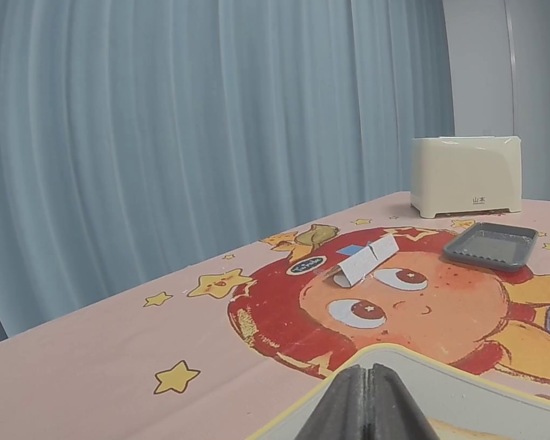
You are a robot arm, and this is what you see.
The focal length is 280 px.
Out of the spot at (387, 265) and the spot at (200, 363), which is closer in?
Depth-wise, of the spot at (387, 265) and the spot at (200, 363), the nearer is the spot at (200, 363).

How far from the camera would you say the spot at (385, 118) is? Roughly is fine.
Seen from the camera, the spot at (385, 118) lies at a depth of 1.57 m.

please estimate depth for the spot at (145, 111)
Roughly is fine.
The depth of the spot at (145, 111) is 0.85 m.

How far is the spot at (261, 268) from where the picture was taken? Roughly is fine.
The spot at (261, 268) sits 0.39 m from the camera.

